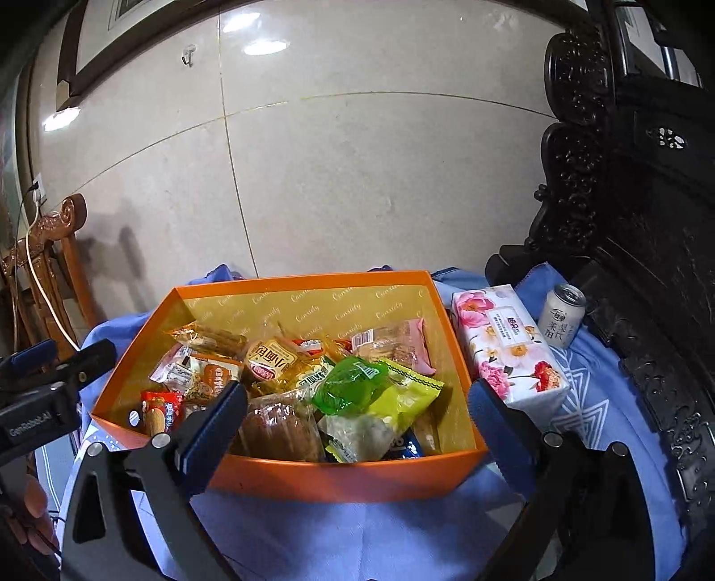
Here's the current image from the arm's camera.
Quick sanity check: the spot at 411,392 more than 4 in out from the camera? yes
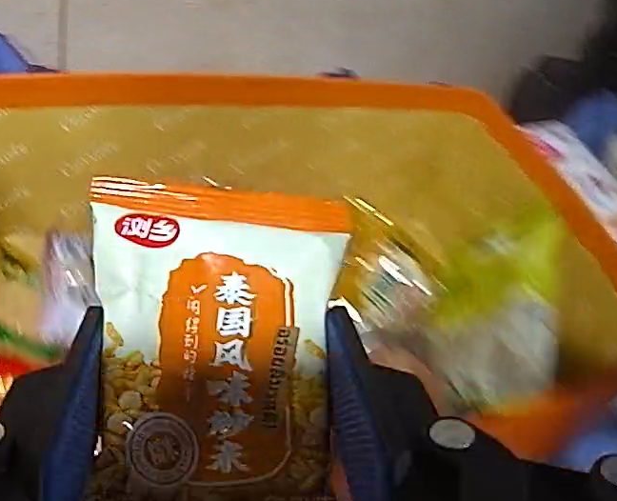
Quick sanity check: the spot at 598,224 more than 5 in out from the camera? yes
